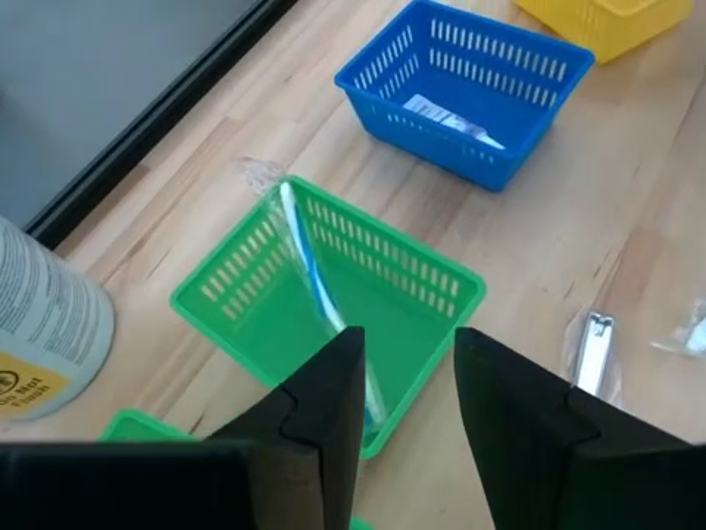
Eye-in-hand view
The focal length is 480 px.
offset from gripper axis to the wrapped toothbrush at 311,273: left 4.5 centimeters, down 4.5 centimeters
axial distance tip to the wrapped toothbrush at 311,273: 17.4 centimeters
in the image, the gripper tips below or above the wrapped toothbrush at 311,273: below
